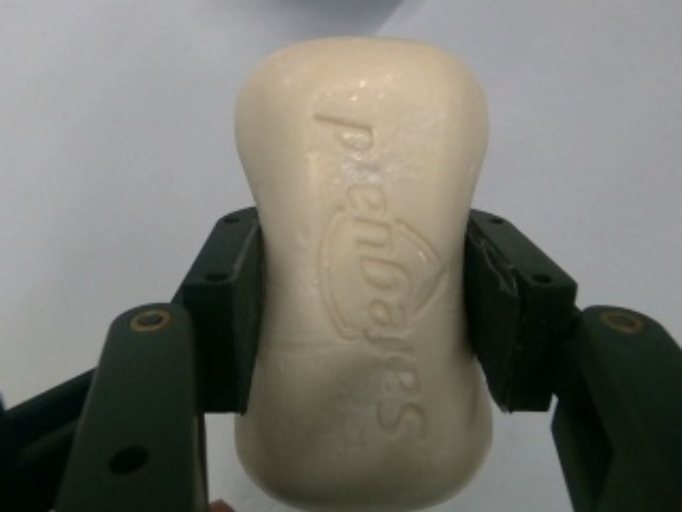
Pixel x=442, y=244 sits 9.2 cm from the camera.
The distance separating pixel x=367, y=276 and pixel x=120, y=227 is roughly 15.8 cm.
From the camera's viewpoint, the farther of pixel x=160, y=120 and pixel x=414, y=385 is pixel x=160, y=120.
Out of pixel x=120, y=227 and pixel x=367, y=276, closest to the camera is pixel x=367, y=276.
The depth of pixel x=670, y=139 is 22.8 cm.
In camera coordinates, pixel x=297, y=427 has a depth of 9.0 cm.
